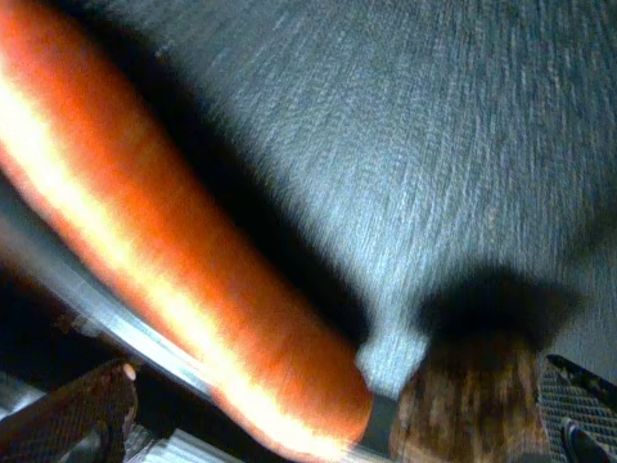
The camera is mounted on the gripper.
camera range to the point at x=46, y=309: 15.4 cm
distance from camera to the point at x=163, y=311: 9.7 cm
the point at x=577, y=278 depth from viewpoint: 9.6 cm
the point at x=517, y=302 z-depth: 10.7 cm
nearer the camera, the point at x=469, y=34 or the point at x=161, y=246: The point at x=469, y=34
